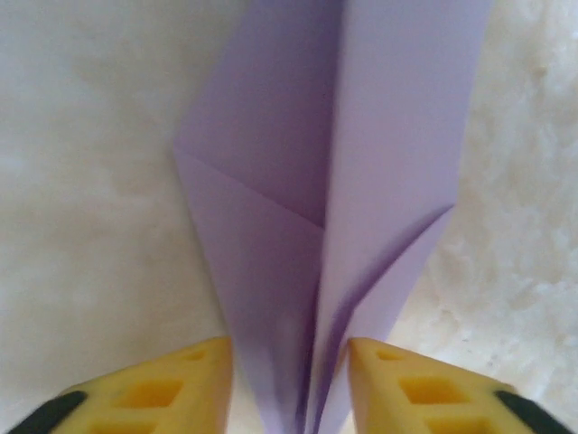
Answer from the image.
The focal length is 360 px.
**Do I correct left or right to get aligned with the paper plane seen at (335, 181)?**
right

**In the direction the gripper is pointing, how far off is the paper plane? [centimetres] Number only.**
3.6

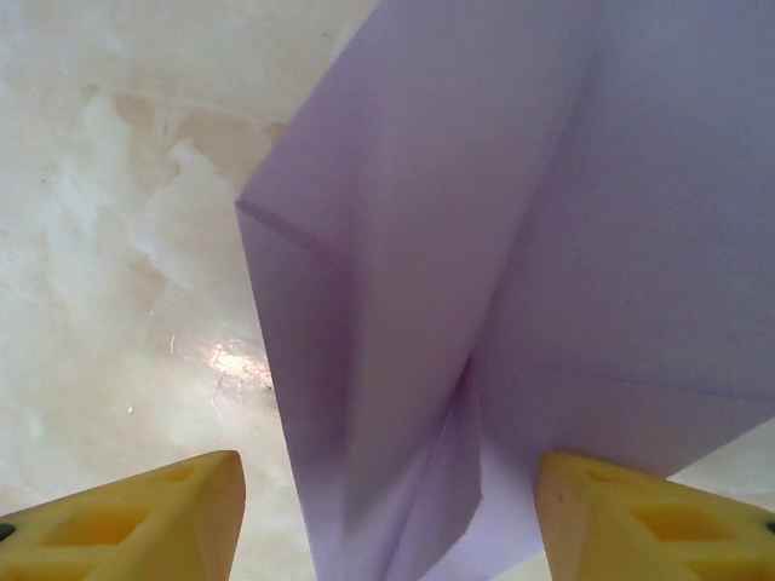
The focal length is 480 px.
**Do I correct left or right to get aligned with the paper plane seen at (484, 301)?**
right

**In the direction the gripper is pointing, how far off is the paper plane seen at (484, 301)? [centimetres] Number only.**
2.3

